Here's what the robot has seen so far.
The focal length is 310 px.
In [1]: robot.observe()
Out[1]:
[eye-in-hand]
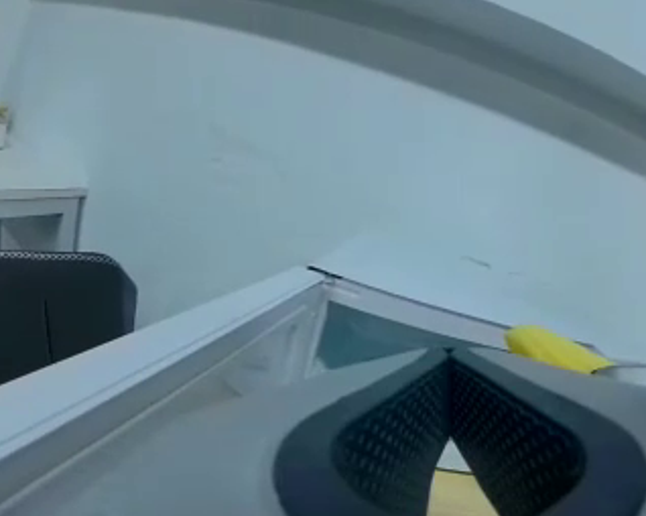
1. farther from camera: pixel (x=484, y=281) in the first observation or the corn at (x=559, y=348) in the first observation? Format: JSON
{"result": "pixel (x=484, y=281) in the first observation"}
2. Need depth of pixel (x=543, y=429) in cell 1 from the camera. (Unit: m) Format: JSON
{"result_m": 0.058}
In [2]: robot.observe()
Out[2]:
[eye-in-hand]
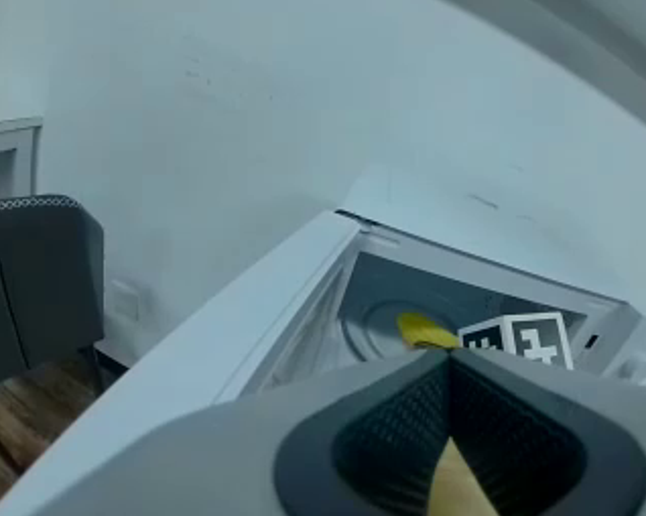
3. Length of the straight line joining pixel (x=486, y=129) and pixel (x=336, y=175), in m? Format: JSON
{"result_m": 0.327}
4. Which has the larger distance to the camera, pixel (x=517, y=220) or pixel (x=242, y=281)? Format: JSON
{"result": "pixel (x=517, y=220)"}
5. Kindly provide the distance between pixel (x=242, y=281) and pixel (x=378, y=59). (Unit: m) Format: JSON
{"result_m": 0.541}
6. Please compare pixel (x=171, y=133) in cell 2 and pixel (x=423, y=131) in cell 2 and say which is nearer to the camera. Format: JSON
{"result": "pixel (x=423, y=131) in cell 2"}
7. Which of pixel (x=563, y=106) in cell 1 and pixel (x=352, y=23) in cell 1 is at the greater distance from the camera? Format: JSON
{"result": "pixel (x=352, y=23) in cell 1"}
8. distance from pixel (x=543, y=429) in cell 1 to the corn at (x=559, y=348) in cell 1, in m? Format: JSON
{"result_m": 0.181}
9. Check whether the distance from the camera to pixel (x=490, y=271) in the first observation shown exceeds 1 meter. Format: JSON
{"result": false}
